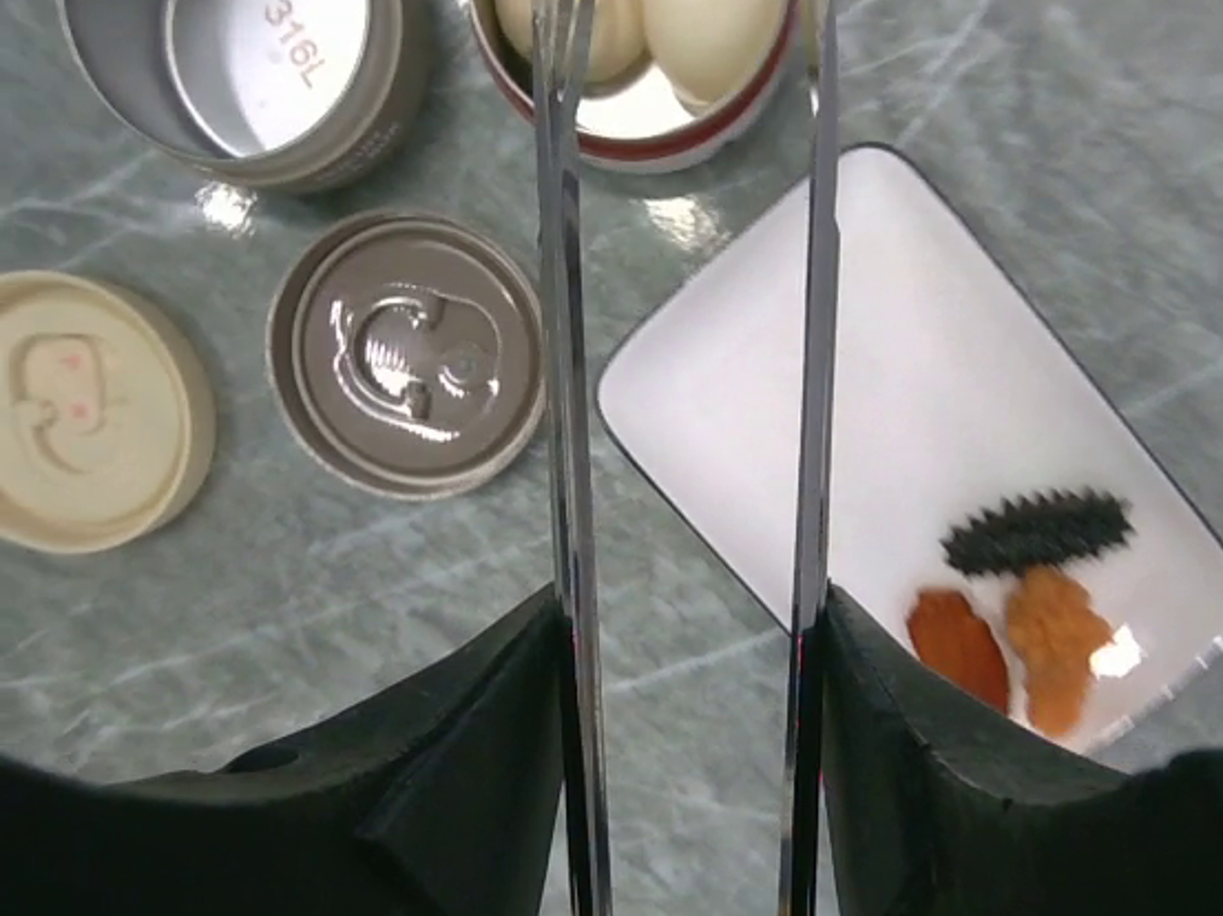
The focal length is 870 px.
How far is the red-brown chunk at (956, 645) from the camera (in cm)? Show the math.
Physical size: about 6.0 cm
Edge pixels: (917, 598), (1007, 706)
Size in pixels = sqrt((1007 - 917)^2 + (706 - 598)^2) = 141 px
Depth = focal length * physical size / size in pixels = 870 * 6.0 / 141 = 37.0 cm
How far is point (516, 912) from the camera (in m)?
0.106
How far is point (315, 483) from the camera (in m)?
0.378
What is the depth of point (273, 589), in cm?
38.7
